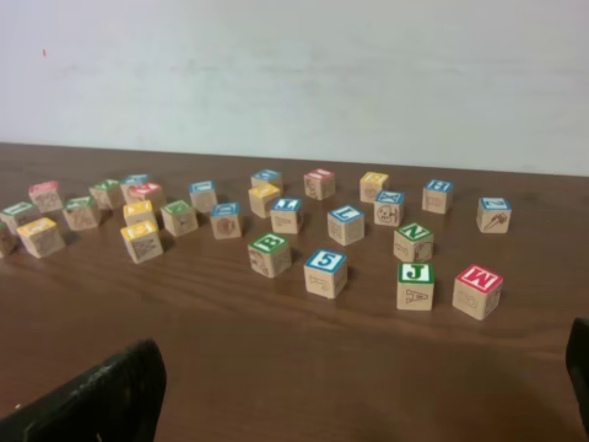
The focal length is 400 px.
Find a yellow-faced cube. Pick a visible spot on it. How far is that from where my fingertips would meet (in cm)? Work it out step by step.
Where the fingertips would meet: at (352, 365), depth ≈ 9.5 cm
Yellow-faced cube: at (39, 233), depth ≈ 42.7 cm
Ahead = object depth - fingertip depth = 42.7 - 9.5 = 33.2 cm
Right of the fingertips ≈ -33.9 cm
Down from the fingertips ≈ -1.9 cm
Straight-line distance = sqrt(ahead^2 + right^2 + down^2) = sqrt(33.2^2 + (-33.9)^2 + (-1.9)^2) = 47.5 cm
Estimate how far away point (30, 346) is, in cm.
32.5
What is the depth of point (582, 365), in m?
0.088
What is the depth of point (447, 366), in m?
0.296
